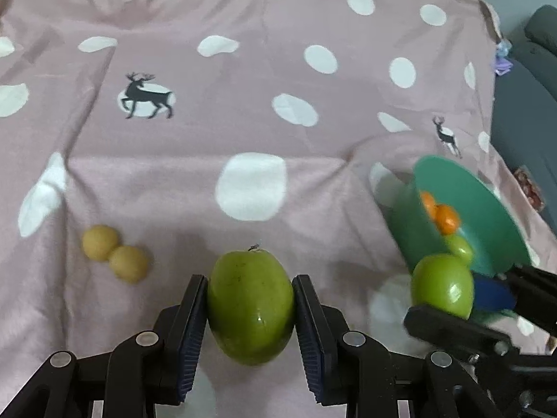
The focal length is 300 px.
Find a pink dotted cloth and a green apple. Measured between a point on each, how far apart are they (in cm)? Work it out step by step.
Pink dotted cloth: pixel (205, 69), depth ≈ 39.4 cm
Green apple: pixel (251, 303), depth ≈ 9.6 cm
Gap in the image plane ≈ 24.0 cm
Depth gap = 39.4 − 9.6 = 29.8 cm
Straight-line distance = √(gap in the image plane² + depth gap²) = √(24.0² + 29.8²) = 38.3 cm
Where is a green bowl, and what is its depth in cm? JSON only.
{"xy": [490, 228], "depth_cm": 30.3}
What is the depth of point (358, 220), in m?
0.269
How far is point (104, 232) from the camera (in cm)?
18.9
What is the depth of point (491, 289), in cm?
11.6
